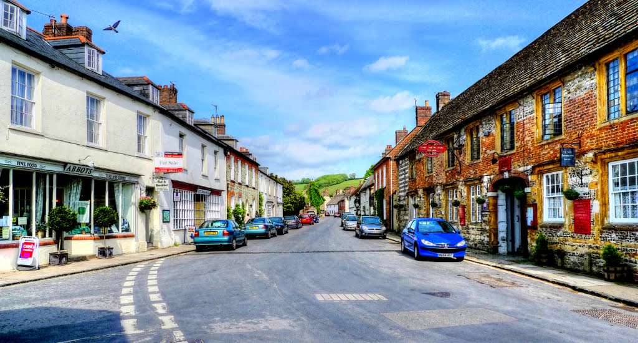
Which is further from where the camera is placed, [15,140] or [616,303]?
[15,140]

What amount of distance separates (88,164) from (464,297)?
45.8 ft

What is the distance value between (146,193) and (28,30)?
8.14 m

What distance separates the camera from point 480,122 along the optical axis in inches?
821

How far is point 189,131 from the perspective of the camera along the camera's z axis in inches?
1049

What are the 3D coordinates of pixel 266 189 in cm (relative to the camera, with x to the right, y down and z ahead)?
(-622, 220, 5466)

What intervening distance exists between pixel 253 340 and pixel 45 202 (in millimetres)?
12566

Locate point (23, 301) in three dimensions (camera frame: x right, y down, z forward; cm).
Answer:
(-581, 255, 898)

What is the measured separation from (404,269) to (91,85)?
1342 cm

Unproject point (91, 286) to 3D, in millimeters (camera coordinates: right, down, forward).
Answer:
(-5403, 2727, 10844)

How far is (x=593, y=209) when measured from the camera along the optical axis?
1295cm

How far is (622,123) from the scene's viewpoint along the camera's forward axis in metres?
11.9

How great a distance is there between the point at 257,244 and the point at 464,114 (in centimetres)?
1296

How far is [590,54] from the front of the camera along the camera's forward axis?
42.3ft

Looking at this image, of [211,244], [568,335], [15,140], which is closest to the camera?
[568,335]

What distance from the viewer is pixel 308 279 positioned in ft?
38.0

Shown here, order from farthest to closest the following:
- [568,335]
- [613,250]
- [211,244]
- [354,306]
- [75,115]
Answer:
[211,244] > [75,115] > [613,250] > [354,306] > [568,335]

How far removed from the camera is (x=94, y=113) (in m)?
18.0

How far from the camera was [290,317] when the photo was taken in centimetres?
736

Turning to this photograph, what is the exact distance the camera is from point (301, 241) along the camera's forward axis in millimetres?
27656

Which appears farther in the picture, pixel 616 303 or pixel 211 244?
pixel 211 244

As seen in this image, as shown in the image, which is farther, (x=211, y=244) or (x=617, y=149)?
(x=211, y=244)

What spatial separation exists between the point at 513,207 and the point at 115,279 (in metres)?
15.8
